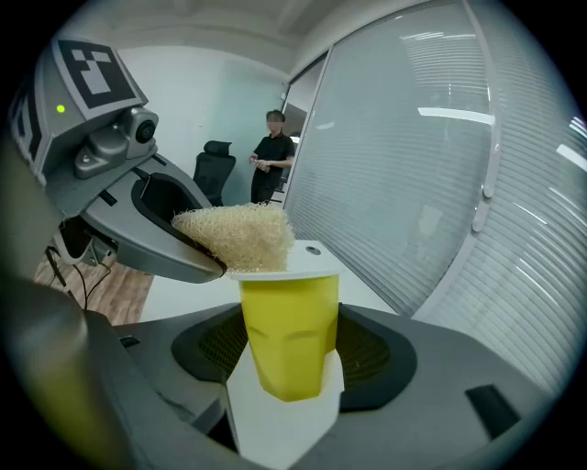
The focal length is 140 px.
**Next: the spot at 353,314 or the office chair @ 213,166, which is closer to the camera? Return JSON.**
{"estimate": "spot at 353,314"}

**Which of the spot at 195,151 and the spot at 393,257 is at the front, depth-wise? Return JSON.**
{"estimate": "spot at 393,257"}

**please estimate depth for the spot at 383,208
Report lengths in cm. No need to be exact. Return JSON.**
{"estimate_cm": 45}

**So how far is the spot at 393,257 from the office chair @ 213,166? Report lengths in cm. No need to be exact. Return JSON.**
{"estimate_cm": 160}

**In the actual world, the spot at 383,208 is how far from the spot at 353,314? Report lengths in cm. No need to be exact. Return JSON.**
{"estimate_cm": 50}

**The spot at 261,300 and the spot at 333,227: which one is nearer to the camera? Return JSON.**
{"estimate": "spot at 261,300"}

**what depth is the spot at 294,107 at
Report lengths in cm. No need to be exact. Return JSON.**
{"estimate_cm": 155}

